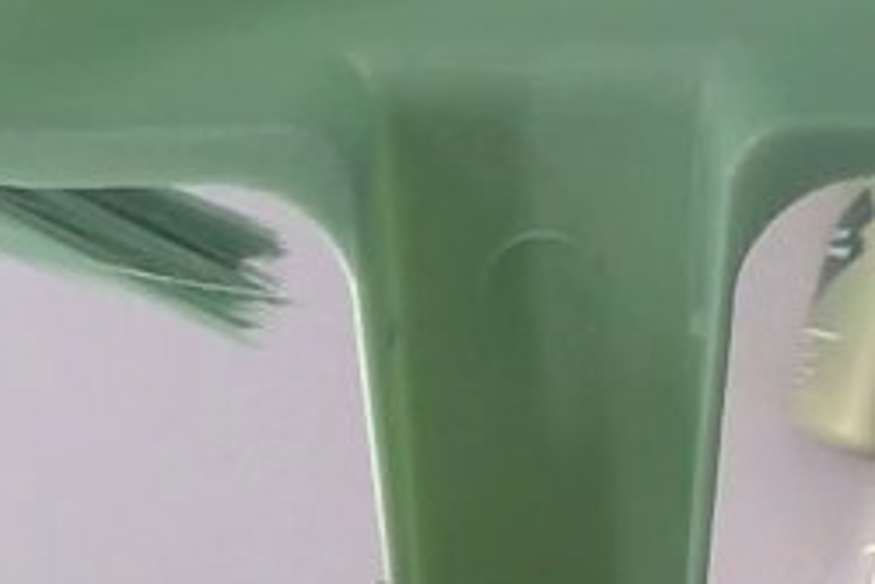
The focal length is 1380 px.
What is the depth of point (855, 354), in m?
0.573
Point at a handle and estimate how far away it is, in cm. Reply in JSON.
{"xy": [544, 253], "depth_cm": 9.4}
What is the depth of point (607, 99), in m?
0.089
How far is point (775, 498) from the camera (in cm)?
63.2
